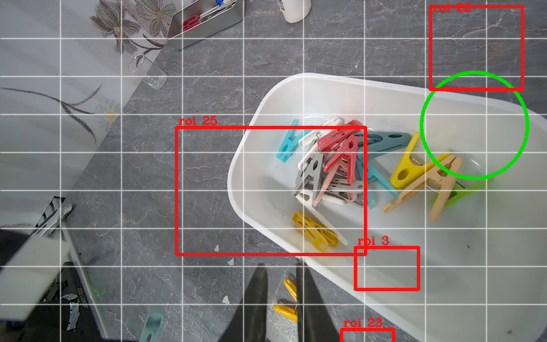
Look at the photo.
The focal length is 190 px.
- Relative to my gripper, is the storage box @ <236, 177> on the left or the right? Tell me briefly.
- It's left for the storage box @ <236, 177>.
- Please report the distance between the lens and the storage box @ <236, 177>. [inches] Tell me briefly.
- About 8.4 inches.
